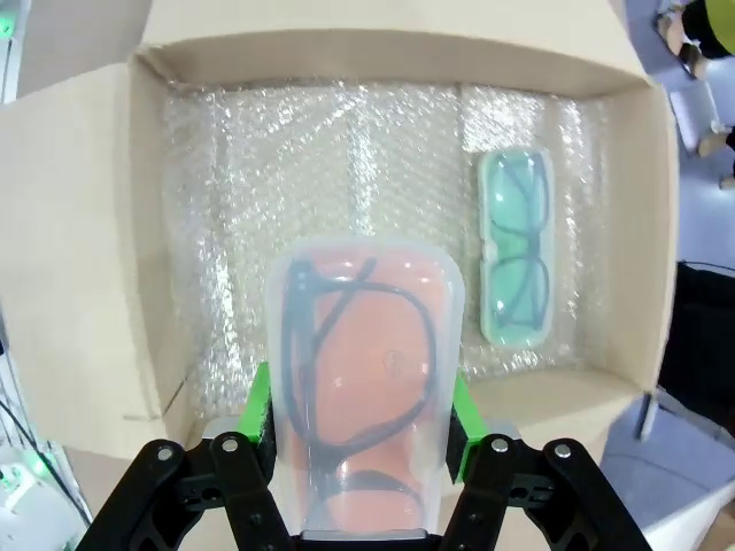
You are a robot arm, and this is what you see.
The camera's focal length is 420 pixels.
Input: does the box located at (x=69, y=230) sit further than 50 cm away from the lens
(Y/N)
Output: N.
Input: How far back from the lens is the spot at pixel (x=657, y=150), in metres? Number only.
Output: 0.252
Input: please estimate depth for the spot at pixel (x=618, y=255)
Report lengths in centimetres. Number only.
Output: 31.0
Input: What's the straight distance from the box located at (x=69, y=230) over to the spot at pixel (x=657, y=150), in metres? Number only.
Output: 0.403
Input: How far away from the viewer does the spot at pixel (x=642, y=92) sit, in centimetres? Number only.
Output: 25.0
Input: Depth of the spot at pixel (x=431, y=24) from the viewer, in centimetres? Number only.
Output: 20.6
